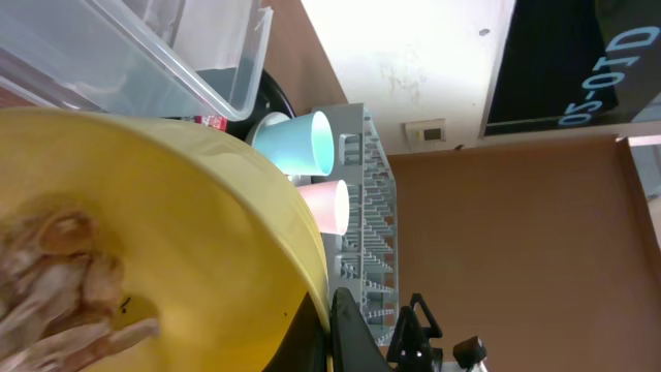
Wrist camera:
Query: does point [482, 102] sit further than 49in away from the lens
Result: no
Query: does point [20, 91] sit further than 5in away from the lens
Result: yes
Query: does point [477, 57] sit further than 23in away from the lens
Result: yes
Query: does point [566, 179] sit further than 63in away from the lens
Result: no
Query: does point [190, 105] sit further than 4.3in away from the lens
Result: yes
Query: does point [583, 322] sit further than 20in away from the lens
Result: yes
